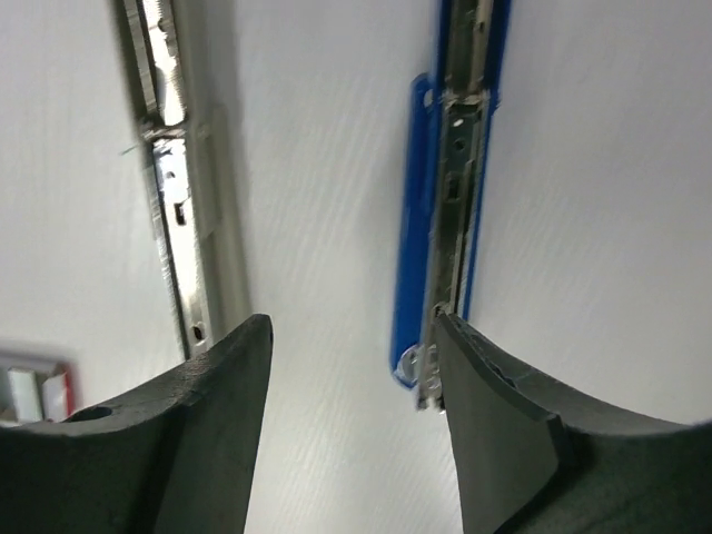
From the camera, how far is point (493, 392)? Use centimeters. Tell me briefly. 8.8 cm from the camera.
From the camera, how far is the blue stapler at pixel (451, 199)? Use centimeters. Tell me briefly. 18.0 cm from the camera.
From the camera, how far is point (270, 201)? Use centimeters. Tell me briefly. 21.4 cm from the camera.
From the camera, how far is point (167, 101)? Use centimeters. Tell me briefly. 17.1 cm from the camera.
